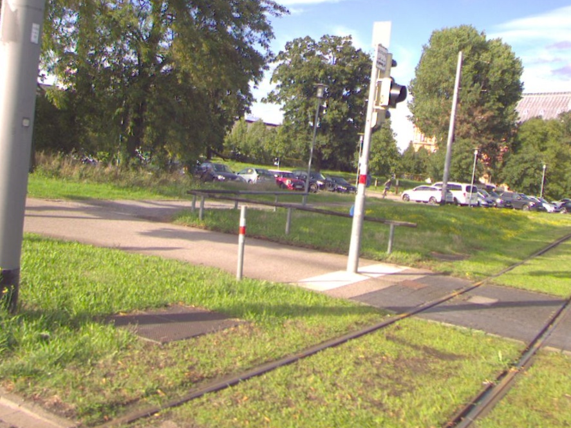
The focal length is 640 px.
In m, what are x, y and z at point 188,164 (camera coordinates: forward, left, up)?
(26.58, 4.05, 2.02)

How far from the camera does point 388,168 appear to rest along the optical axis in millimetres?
65510

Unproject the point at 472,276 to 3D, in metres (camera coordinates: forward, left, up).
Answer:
(11.43, -3.33, -1.06)

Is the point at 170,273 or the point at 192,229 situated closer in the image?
the point at 170,273

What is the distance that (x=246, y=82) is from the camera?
26931 millimetres

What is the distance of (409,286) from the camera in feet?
31.3

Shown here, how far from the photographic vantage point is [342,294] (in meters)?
8.18

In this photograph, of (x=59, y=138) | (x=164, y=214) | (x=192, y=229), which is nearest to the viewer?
(x=192, y=229)

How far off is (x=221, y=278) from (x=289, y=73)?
60.8 metres

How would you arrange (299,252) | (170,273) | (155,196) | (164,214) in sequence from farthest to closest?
(155,196) > (164,214) > (299,252) > (170,273)

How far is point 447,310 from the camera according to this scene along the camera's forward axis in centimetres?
812

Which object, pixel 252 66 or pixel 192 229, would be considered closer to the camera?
pixel 192 229

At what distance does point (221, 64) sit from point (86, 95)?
6.12 meters

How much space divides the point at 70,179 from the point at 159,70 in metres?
7.08

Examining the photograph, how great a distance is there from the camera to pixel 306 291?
304 inches

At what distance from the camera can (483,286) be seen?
35.4 feet

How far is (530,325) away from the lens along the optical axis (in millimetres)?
7899

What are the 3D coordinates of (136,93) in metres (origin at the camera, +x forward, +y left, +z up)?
(23.49, 5.56, 4.33)

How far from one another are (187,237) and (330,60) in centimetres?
6519

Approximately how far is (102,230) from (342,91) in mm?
63144

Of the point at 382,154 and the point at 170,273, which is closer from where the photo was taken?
the point at 170,273

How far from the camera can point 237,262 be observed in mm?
9654

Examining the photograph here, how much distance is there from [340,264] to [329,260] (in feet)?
1.01
